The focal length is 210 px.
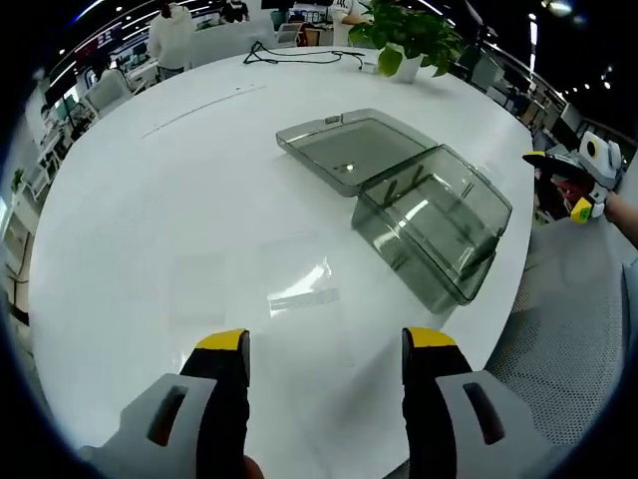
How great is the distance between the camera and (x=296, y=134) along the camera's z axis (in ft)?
0.679

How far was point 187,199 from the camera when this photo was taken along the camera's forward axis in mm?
184

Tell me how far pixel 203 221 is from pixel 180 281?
0.061 m

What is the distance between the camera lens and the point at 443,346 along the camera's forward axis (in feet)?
0.266

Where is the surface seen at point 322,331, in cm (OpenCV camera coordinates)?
(-0.1, 6.5, 13.7)

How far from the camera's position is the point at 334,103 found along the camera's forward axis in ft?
1.055

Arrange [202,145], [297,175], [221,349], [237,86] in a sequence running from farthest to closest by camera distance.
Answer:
[237,86] → [202,145] → [297,175] → [221,349]

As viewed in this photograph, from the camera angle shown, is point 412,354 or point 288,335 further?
point 288,335

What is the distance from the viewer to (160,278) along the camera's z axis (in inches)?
5.45

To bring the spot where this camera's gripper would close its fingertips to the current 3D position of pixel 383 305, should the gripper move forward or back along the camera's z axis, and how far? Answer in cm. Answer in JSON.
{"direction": "forward", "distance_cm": 3.4}

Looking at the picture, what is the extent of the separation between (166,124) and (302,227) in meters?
0.358

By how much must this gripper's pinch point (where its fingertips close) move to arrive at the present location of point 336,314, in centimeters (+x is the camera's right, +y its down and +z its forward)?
(0.5, -0.4, 2.8)

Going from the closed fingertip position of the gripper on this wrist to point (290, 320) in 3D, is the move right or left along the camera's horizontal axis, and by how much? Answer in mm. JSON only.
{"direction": "left", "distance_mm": 27}

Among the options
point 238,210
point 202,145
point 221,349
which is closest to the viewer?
point 221,349

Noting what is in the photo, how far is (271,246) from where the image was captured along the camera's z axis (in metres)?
0.167

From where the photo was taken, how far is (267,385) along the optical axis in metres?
0.112

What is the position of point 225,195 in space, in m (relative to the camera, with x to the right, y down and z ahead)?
(-0.098, -0.043, 0.190)

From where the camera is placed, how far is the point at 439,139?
0.997ft

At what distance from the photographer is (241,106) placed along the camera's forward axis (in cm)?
29.7

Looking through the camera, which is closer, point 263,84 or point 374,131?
point 374,131

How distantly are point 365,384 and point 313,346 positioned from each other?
4.7 centimetres

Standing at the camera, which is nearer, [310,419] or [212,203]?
[310,419]

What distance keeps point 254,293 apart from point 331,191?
0.120 meters

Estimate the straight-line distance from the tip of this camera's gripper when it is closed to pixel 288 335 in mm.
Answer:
34

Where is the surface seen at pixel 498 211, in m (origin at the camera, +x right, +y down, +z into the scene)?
(0.200, -0.031, 0.178)

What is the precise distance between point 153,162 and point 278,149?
192 mm

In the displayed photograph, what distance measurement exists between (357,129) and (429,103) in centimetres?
36.9
